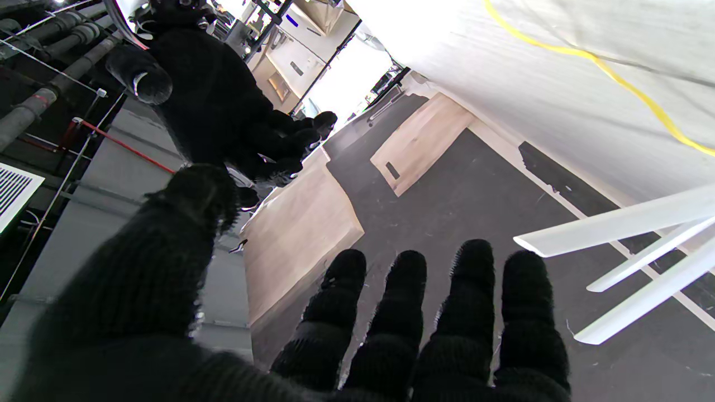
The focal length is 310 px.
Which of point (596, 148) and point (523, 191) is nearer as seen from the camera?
point (596, 148)

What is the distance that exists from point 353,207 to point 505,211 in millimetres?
496

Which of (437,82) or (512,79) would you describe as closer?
(512,79)

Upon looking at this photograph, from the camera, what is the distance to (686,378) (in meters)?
0.43

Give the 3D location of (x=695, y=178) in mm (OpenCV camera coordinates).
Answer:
(367, -26, 322)

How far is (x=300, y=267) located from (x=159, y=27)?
0.95 m

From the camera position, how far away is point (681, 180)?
344 mm

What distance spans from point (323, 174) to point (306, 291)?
18.44 inches

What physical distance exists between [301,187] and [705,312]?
1.17 m

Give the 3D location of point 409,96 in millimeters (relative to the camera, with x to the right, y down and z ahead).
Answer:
(188, -381, 1084)

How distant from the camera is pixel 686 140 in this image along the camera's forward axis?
0.28 metres

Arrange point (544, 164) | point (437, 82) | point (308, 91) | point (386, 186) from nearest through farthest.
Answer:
point (544, 164) < point (437, 82) < point (386, 186) < point (308, 91)

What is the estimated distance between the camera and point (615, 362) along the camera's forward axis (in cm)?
48.2

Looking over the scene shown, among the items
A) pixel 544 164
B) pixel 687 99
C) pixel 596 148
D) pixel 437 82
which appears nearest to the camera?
pixel 687 99

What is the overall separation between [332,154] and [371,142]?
0.21m

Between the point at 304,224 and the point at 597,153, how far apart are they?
36.99 inches

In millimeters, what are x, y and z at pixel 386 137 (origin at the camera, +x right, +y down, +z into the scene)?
(106, -232, 1074)

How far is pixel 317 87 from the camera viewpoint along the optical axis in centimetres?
210.3

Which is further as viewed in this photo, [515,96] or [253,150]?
[515,96]

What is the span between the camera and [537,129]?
563 mm

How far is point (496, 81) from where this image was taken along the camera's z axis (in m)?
0.52

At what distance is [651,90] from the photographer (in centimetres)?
27.1

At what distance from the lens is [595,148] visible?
0.45m
